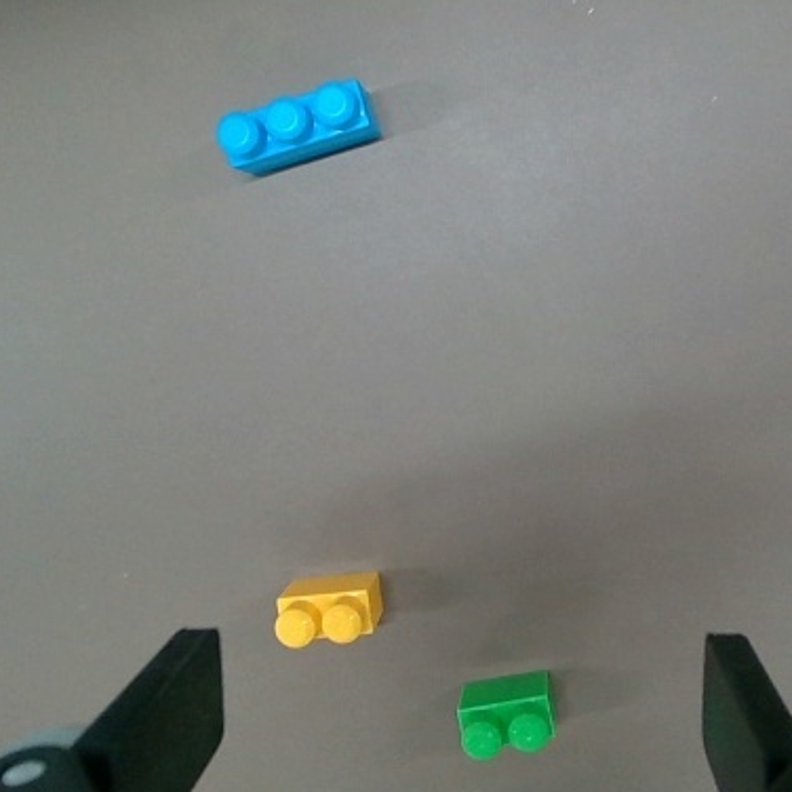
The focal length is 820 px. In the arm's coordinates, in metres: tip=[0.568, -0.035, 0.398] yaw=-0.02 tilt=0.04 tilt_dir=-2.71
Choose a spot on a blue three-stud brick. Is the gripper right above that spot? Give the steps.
Blue three-stud brick: at (327, 121)
Spot straight below the gripper: (527, 368)
Offset right in the picture ≈ -0.122 m
Offset up in the picture ≈ 0.166 m
Picture right, in the arm's axes = (cos(yaw), sin(yaw)) = (cos(-0.02), sin(-0.02)) = (1.000, -0.020)
Picture up, in the arm's axes = (-sin(yaw), cos(yaw)) = (0.020, 1.000)
Move = offset right · picture right + offset up · picture up = -0.122 · (1.000, -0.020) + 0.166 · (0.020, 1.000) = (-0.119, 0.168) m
Goal = tip + move = (0.568, -0.035) + (-0.119, 0.168) = (0.449, 0.133) m
Distance to move = √((-0.119)² + 0.168²) = 0.206 m
Lined up (within 0.02 m)? 0.206 ≥ 0.02, so no
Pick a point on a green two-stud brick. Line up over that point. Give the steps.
Green two-stud brick: at (504, 710)
Spot straight below the gripper: (527, 368)
Offset right in the picture ≈ -0.018 m
Offset up in the picture ≈ -0.225 m
Picture right, in the arm's axes = (cos(yaw), sin(yaw)) = (cos(-0.02), sin(-0.02)) = (1.000, -0.020)
Picture up, in the arm's axes = (-sin(yaw), cos(yaw)) = (0.020, 1.000)
Move = offset right · picture right + offset up · picture up = -0.018 · (1.000, -0.020) + (-0.225) · (0.020, 1.000) = (-0.022, -0.225) m
Goal = tip + move = (0.568, -0.035) + (-0.022, -0.225) = (0.546, -0.260) m
Distance to move = √((-0.022)² + (-0.225)²) = 0.226 m
Already lined up (within 0.02 m)? 0.226 ≥ 0.02, so no
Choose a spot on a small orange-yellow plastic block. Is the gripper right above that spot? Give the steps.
Small orange-yellow plastic block: at (335, 607)
Spot straight below the gripper: (527, 368)
Offset right in the picture ≈ -0.125 m
Offset up in the picture ≈ -0.148 m
Picture right, in the arm's axes = (cos(yaw), sin(yaw)) = (cos(-0.02), sin(-0.02)) = (1.000, -0.020)
Picture up, in the arm's axes = (-sin(yaw), cos(yaw)) = (0.020, 1.000)
Move = offset right · picture right + offset up · picture up = -0.125 · (1.000, -0.020) + (-0.148) · (0.020, 1.000) = (-0.128, -0.145) m
Goal = tip + move = (0.568, -0.035) + (-0.128, -0.145) = (0.440, -0.180) m
Distance to move = √((-0.128)² + (-0.145)²) = 0.193 m
Lined up (within 0.02 m)? 0.193 ≥ 0.02, so no
